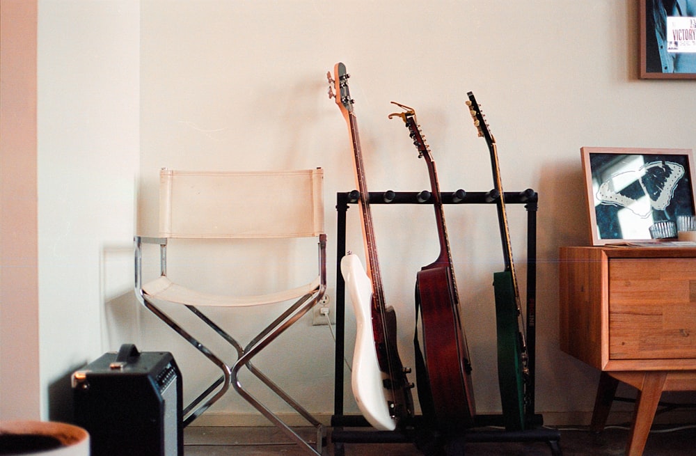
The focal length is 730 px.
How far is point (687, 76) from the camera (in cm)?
265.2
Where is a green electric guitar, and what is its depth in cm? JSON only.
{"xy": [505, 303], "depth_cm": 230.7}
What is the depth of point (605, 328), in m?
2.239
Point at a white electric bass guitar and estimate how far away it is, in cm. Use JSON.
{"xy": [369, 303], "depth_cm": 220.5}
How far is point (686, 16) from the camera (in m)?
2.663
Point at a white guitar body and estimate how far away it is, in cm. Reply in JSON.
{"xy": [366, 349], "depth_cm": 212.7}
